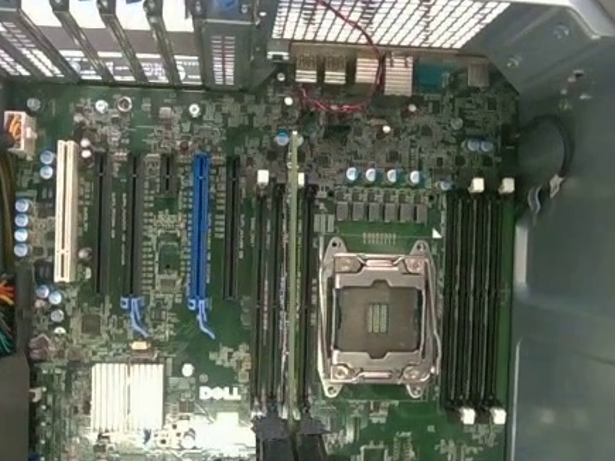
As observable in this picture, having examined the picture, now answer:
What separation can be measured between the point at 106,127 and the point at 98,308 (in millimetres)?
115

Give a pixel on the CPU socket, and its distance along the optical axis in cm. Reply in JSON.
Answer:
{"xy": [381, 311], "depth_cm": 36.4}

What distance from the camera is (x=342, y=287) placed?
14.18 inches

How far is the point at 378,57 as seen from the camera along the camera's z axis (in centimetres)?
34.5

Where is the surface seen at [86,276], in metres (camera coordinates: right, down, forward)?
(-0.139, 0.029, 0.341)

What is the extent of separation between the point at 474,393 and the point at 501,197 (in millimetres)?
130

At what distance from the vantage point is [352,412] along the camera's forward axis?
36.2 cm

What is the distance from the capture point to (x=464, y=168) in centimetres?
37.7

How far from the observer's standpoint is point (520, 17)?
277 millimetres

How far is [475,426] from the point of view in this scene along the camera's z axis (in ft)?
1.23

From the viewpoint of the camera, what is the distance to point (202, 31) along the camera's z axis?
0.26 metres

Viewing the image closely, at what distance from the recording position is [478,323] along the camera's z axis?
14.69 inches

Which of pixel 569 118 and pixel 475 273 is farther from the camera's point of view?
pixel 475 273

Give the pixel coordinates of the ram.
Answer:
[291,267]

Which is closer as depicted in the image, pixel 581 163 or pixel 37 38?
pixel 37 38

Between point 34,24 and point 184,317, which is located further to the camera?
point 184,317

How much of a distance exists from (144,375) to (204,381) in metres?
0.04

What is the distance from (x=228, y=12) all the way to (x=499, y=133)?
21.3 cm

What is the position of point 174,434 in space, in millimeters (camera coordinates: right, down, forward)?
(-85, 131, 344)
